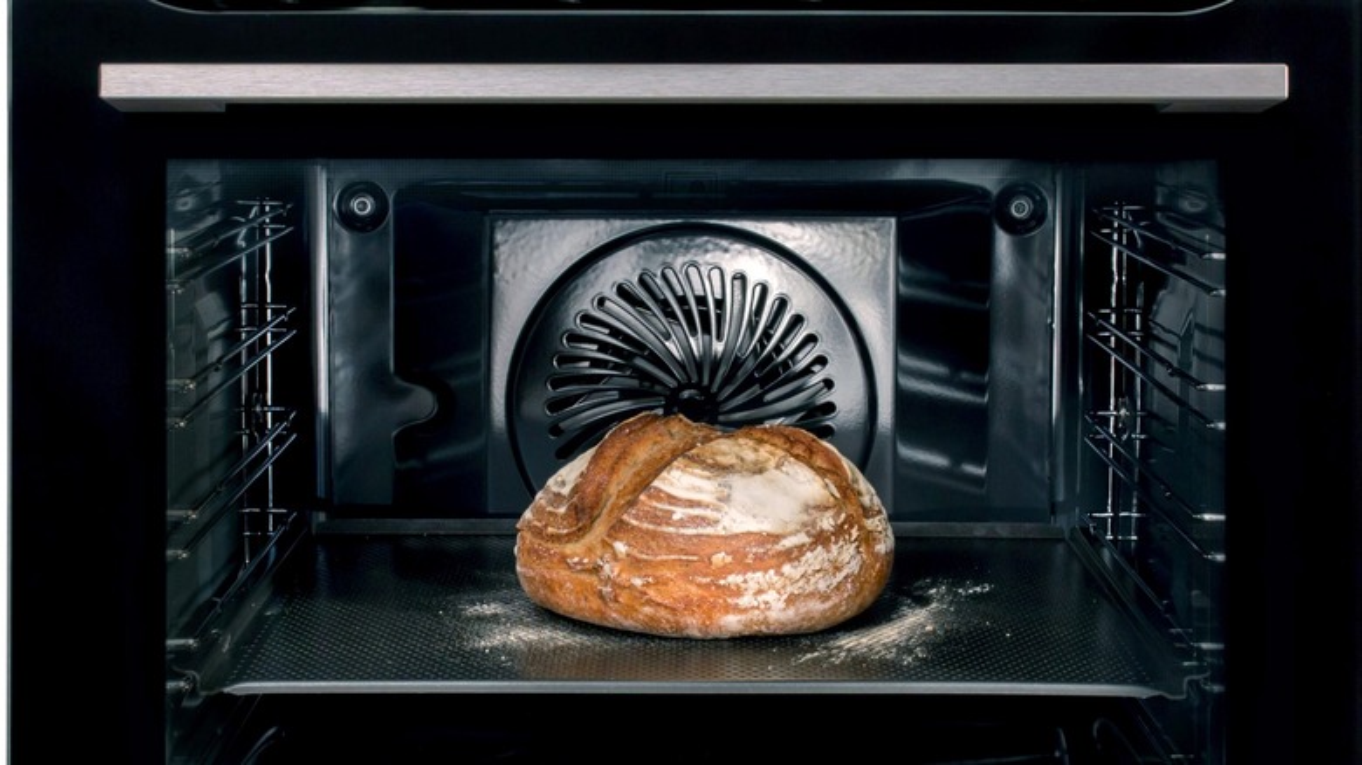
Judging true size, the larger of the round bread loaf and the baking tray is the baking tray.
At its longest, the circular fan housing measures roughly 0.2 m.
